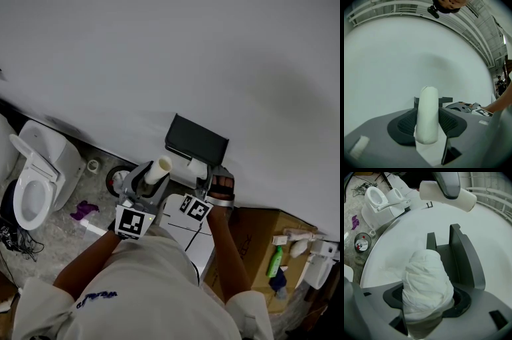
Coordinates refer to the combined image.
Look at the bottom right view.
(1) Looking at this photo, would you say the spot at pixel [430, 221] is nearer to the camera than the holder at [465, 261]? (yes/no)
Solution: No
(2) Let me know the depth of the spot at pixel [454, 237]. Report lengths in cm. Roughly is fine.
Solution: 13 cm
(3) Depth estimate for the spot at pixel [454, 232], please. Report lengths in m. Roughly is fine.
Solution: 0.13 m
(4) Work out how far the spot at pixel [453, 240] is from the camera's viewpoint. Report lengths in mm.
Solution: 156 mm
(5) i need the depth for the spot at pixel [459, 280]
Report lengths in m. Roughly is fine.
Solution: 0.13 m
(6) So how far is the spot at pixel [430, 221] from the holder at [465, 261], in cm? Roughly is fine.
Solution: 40 cm
